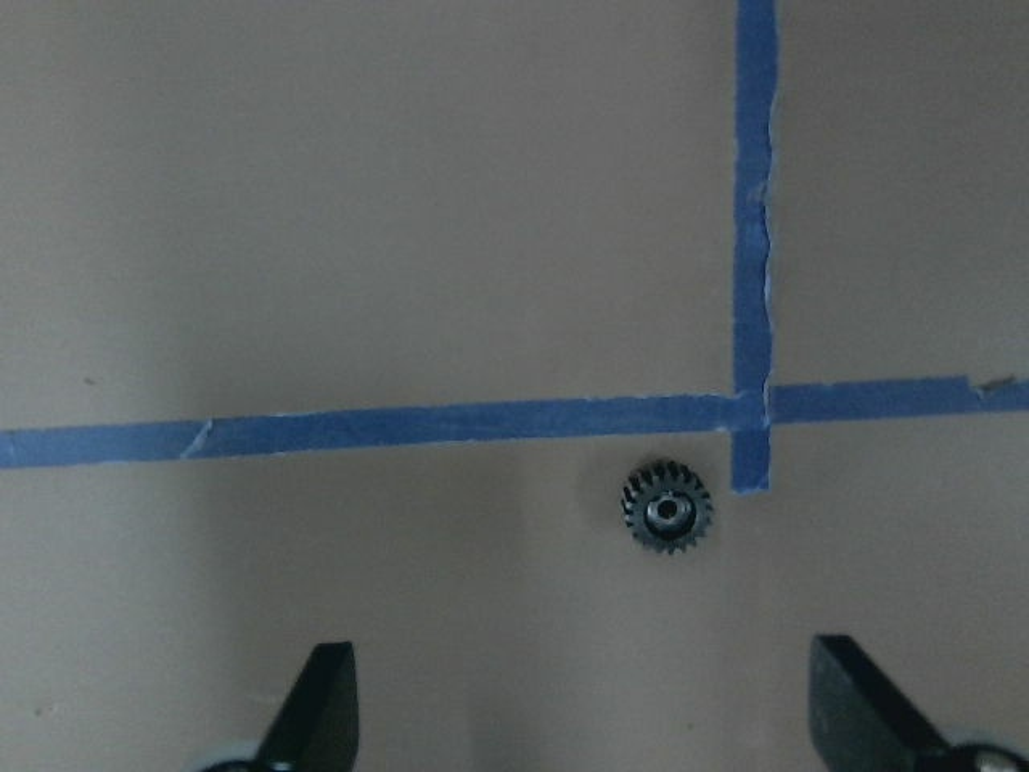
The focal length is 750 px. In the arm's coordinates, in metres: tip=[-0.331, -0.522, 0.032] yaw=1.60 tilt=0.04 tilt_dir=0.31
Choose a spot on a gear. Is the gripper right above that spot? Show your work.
Gear: at (666, 502)
Spot straight below the gripper: (565, 585)
Gap right in the picture: about 0.026 m
Gap up in the picture: about 0.023 m
Picture right, in the arm's axes = (cos(yaw), sin(yaw)) = (cos(1.60), sin(1.60)) = (-0.029, 1.000)
Picture up, in the arm's axes = (-sin(yaw), cos(yaw)) = (-1.000, -0.029)
Move = gap right * picture right + gap up * picture up = 0.026 * (-0.029, 1.000) + 0.023 * (-1.000, -0.029) = (-0.024, 0.025) m
Target = tip + move = (-0.331, -0.522) + (-0.024, 0.025) = (-0.355, -0.497) m
Length of the move = sqrt((-0.024)^2 + 0.025^2) = 0.035 m
Lined up (within 0.02 m)? 0.035 >= 0.02, so no
